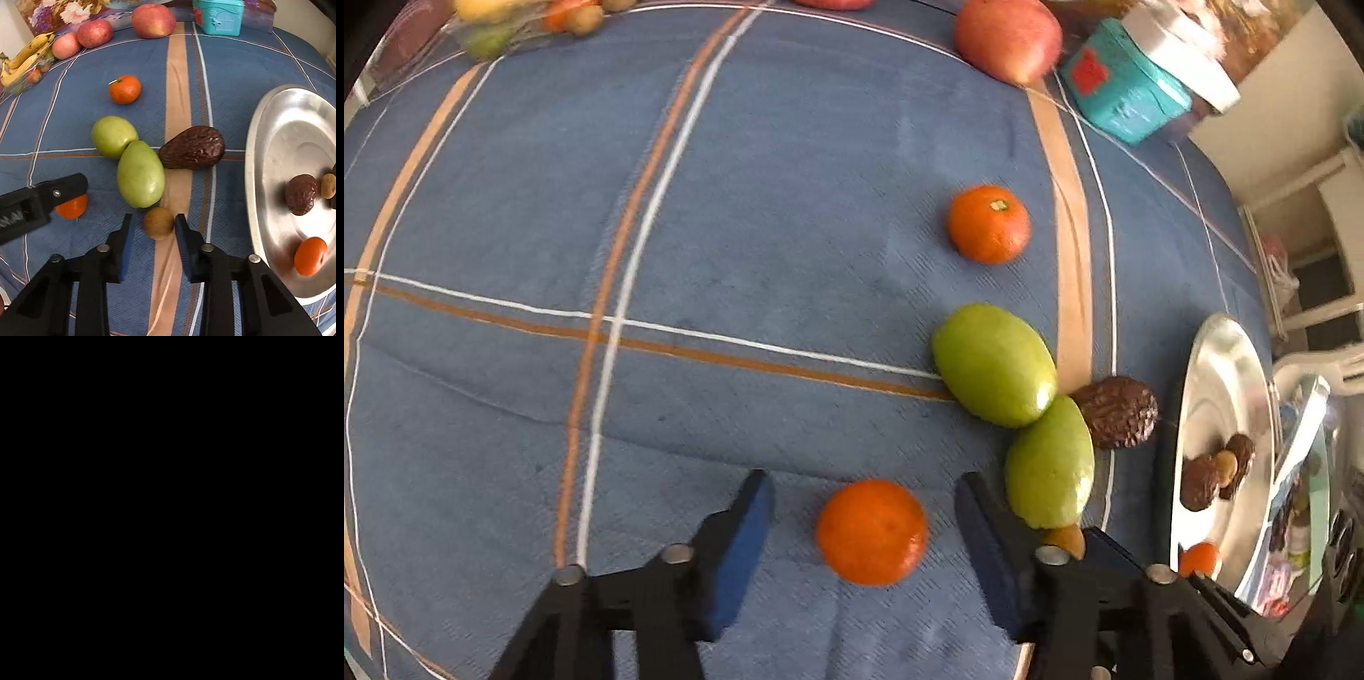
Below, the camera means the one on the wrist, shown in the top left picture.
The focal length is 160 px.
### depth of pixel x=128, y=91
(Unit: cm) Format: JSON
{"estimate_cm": 15.6}

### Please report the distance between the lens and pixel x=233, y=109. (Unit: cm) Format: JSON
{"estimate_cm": 15.4}

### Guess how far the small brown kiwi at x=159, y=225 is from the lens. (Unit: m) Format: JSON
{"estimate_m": 0.117}

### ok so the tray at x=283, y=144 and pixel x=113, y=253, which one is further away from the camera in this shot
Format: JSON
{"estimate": "tray at x=283, y=144"}

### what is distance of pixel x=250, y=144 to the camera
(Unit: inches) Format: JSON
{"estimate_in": 4.4}

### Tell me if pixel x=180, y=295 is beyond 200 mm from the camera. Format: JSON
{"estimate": false}

